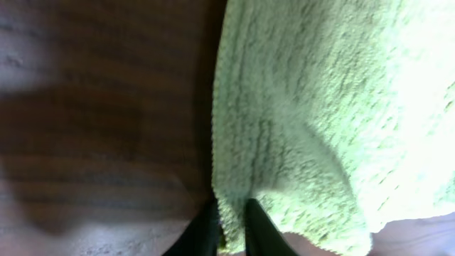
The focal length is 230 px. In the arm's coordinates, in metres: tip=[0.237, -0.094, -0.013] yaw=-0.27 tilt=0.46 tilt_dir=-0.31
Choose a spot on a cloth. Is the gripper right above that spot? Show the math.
Cloth: at (334, 134)
Going straight down, the gripper lands at: (227, 210)
Gap right in the picture ≈ 0.054 m
Gap up in the picture ≈ 0.023 m
Picture right, in the arm's axes = (cos(yaw), sin(yaw)) = (cos(-0.27), sin(-0.27)) = (0.964, -0.267)
Picture up, in the arm's axes = (-sin(yaw), cos(yaw)) = (0.267, 0.964)
Move = gap right × picture right + gap up × picture up = 0.054 × (0.964, -0.267) + 0.023 × (0.267, 0.964) = (0.058, 0.008) m
New position = tip + move = (0.237, -0.094) + (0.058, 0.008) = (0.295, -0.086) m
Length of the move = √(0.058² + 0.008²) = 0.059 m
Lined up (within 0.02 m)? 0.059 ≥ 0.02, so no
